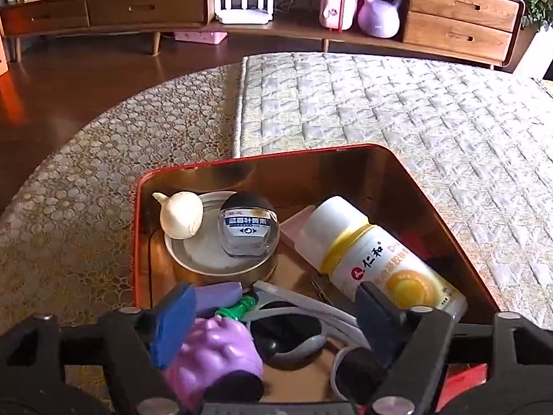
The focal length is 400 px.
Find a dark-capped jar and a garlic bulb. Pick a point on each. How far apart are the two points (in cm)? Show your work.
Dark-capped jar: pixel (248, 224), depth ≈ 25.1 cm
Garlic bulb: pixel (178, 211), depth ≈ 24.3 cm
Difference in the image plane ≈ 4.3 cm
Depth difference = 25.1 - 24.3 = 0.8 cm
Total distance = √(difference in the image plane² + depth difference²) = √(4.3² + 0.8²) = 4.4 cm
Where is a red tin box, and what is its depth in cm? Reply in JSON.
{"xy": [259, 162], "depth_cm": 27.8}
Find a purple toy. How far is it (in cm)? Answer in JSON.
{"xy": [216, 359], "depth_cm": 17.4}
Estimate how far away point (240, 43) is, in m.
1.835
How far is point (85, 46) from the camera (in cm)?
183.9
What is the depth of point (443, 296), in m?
0.200
